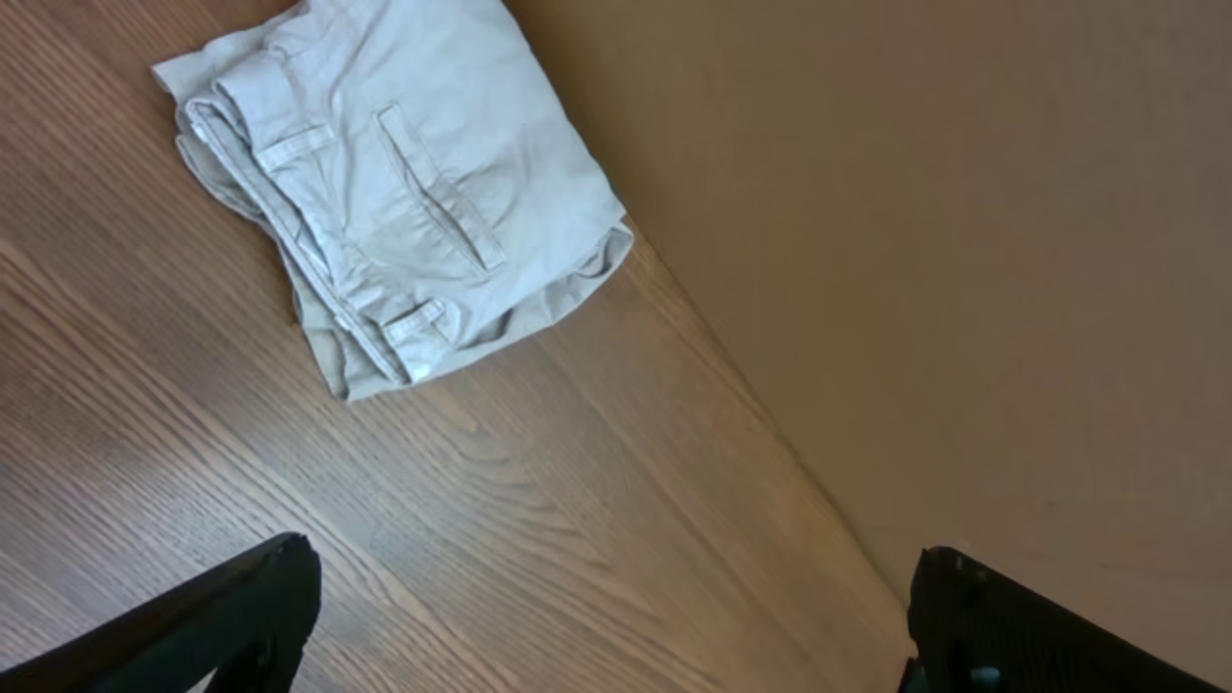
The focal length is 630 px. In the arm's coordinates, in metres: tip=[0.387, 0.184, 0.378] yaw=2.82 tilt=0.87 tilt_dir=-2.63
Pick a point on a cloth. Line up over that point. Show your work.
Cloth: pixel (378, 135)
Where the gripper would land: (237, 465)
Error right in the picture ≈ 0.057 m
Error up in the picture ≈ 0.222 m
Picture right, in the arm's axes = (cos(yaw), sin(yaw)) = (cos(2.82), sin(2.82)) = (-0.949, 0.316)
Picture up, in the arm's axes = (-sin(yaw), cos(yaw)) = (-0.316, -0.949)
Move = error right × picture right + error up × picture up = 0.057 × (-0.949, 0.316) + 0.222 × (-0.316, -0.949) = (-0.124, -0.193) m
New position = tip + move = (0.387, 0.184) + (-0.124, -0.193) = (0.263, -0.009) m
Distance to move = √((-0.124)² + (-0.193)²) = 0.229 m
Lined up to begin with (within 0.02 m)? 0.229 ≥ 0.02, so no
